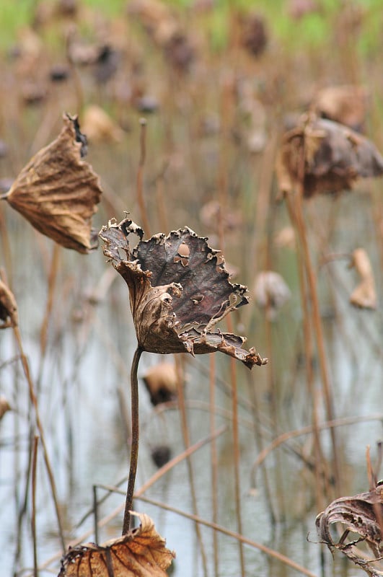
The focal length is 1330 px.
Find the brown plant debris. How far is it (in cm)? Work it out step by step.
Pixel: (177, 292)
Endpoints: (109, 221), (249, 367)
Span in the image = sqrt((249 - 109)^2 + (367 - 221)^2) = 202 px
Physical span: about 23.4 cm
Distance from the camera = focal length * physical span / span in the image = 1330 * 23.4 / 202 = 154.1 cm
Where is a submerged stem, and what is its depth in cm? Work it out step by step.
Pixel: (133, 440)
Endpoints: (125, 534), (138, 346)
Span in the image = sqrt((138 - 125)^2 + (534 - 346)^2) = 188 px
Physical span: about 21.6 cm
Distance from the camera = focal length * physical span / span in the image = 1330 * 21.6 / 188 = 152.8 cm
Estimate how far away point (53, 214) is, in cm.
198.4
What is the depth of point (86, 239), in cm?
198.8
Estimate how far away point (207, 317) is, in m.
1.54
